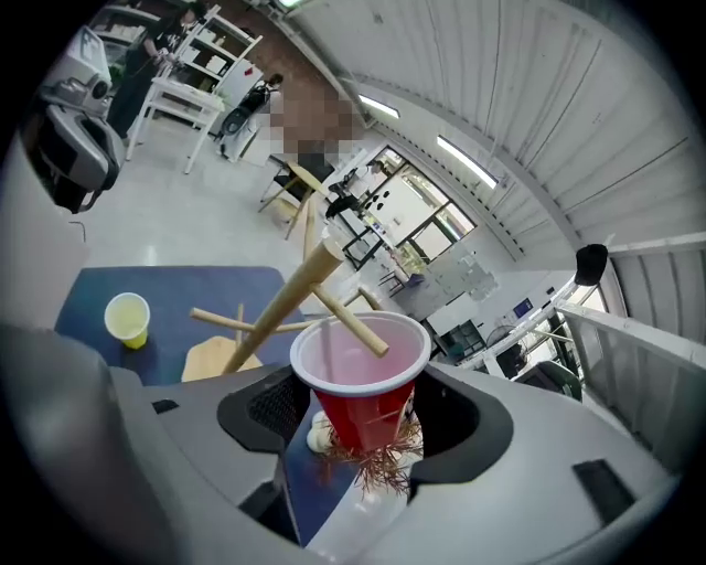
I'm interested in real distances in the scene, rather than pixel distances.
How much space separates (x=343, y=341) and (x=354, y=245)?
12.128ft

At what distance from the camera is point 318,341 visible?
0.308 ft

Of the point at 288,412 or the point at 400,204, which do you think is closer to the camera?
the point at 288,412

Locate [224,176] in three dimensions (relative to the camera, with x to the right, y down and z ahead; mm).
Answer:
(-1895, -1453, 1683)

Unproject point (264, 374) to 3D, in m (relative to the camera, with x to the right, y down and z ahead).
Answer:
(-0.043, 0.042, 0.062)

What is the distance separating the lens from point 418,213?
393.7 cm

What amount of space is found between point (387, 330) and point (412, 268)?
4126 mm

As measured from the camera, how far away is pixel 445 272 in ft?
10.48

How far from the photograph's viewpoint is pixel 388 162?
4.09m

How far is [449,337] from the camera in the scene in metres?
3.30

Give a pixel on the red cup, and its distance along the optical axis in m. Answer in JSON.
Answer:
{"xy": [357, 381], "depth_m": 0.100}

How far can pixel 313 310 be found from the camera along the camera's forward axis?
1598mm

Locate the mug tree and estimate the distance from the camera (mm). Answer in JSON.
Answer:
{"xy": [280, 304], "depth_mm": 129}

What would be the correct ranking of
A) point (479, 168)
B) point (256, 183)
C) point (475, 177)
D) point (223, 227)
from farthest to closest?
point (475, 177) > point (256, 183) > point (479, 168) > point (223, 227)

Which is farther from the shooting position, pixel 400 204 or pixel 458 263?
pixel 400 204

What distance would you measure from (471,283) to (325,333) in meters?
3.67

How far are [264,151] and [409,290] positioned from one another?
13.740 ft

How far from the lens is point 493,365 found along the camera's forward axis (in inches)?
21.49

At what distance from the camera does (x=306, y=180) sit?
1.53 m
